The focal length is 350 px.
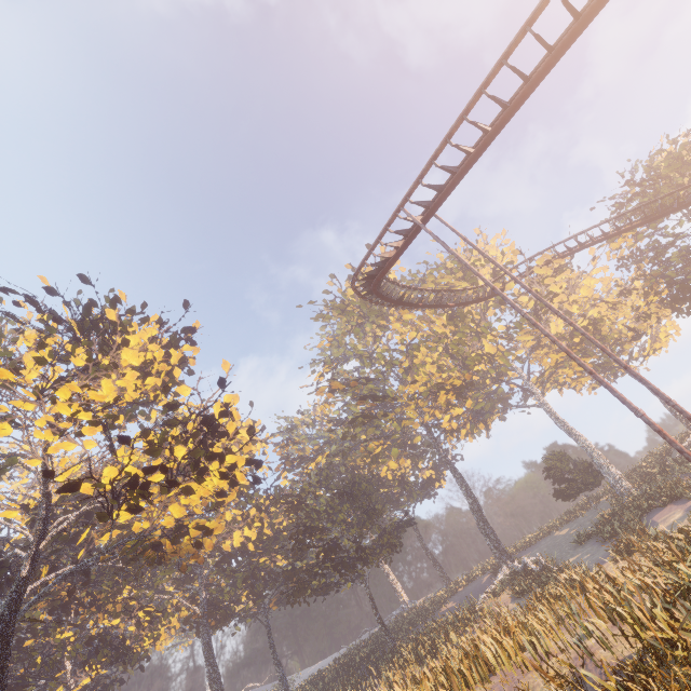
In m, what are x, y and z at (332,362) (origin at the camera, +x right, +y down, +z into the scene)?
(-2.01, 2.50, 51.53)

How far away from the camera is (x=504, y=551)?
35.2 metres

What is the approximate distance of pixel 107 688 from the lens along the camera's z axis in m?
35.4

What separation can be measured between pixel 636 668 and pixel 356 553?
86.5 ft

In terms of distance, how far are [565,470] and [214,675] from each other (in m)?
39.6

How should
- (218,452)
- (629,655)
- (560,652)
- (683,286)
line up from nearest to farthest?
(629,655)
(560,652)
(218,452)
(683,286)

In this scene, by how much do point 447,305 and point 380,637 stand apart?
135 feet

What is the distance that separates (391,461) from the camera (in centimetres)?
4772

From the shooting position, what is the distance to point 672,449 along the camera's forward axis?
35.6 metres

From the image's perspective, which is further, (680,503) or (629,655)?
(680,503)

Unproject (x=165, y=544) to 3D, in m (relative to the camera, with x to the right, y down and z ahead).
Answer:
(-12.87, 14.26, 24.73)

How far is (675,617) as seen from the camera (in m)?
8.21

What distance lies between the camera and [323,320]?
49562 millimetres

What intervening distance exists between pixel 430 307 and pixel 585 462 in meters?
21.4

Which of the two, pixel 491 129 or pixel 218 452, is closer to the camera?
pixel 491 129

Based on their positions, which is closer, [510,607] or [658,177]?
[510,607]

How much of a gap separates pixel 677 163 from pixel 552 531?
3817 centimetres

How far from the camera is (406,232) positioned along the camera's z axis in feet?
56.3

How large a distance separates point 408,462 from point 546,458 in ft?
70.9

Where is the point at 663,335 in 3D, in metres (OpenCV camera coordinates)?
(34.89, -1.13, 37.91)

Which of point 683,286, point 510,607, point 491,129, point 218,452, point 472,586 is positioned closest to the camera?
point 491,129

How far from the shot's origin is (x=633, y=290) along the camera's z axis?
3722 cm

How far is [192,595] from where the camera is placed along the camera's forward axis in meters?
40.7
